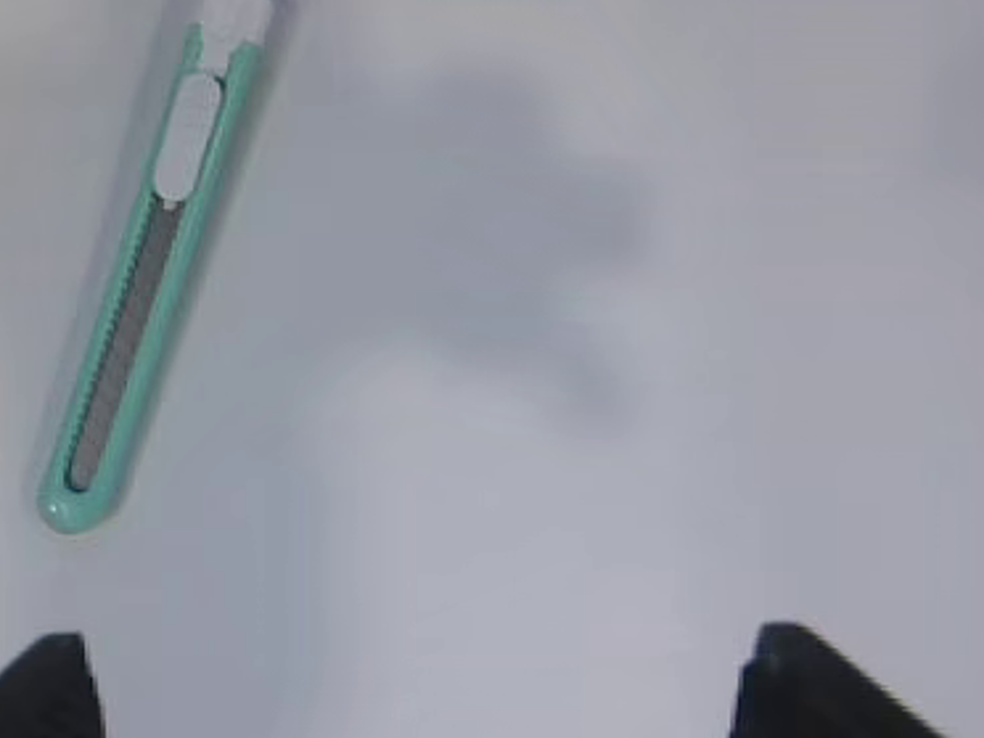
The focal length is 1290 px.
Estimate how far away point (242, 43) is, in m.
0.279
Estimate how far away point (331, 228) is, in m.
0.291
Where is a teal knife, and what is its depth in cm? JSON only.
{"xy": [146, 276], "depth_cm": 28.5}
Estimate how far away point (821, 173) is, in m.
0.286
